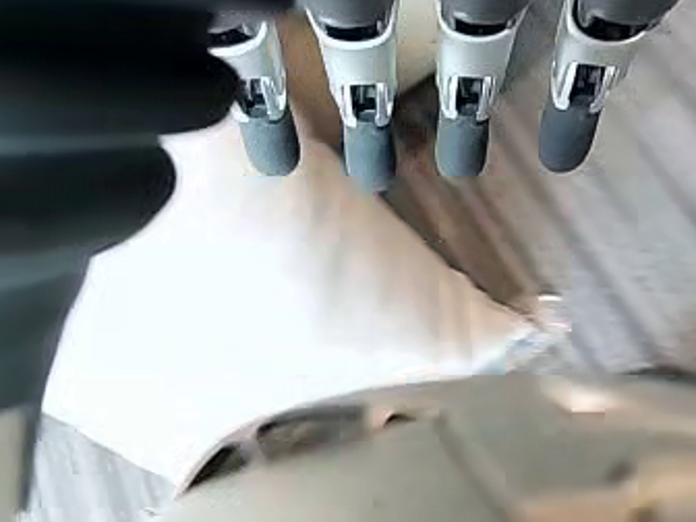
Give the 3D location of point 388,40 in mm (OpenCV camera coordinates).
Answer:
(10, -51, 144)

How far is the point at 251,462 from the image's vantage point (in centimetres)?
11.1

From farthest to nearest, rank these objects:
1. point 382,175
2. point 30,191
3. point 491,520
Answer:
point 382,175 > point 491,520 > point 30,191

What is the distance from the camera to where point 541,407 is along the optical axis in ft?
0.435

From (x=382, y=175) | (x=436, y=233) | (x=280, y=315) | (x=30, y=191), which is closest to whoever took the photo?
(x=30, y=191)

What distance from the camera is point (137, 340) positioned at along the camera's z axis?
52.3 centimetres

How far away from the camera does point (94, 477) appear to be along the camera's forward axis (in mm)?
872

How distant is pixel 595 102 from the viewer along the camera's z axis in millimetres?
143

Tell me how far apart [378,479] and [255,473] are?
0.067 ft

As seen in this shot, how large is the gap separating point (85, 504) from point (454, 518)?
89.1cm

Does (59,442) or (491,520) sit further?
(59,442)

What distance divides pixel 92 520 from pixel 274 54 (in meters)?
0.876

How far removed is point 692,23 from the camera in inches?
21.71

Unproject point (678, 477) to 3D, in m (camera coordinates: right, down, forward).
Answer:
(0.065, 0.042, 0.118)

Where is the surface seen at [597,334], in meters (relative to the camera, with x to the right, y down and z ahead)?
(0.234, 0.069, 0.571)

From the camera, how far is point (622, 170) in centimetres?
57.3

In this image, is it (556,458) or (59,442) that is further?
(59,442)

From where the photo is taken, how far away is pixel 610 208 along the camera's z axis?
0.576 meters

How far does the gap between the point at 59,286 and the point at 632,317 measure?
0.574m

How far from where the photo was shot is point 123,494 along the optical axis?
0.841 m

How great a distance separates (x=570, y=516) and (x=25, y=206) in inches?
3.82

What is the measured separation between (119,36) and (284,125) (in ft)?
0.353
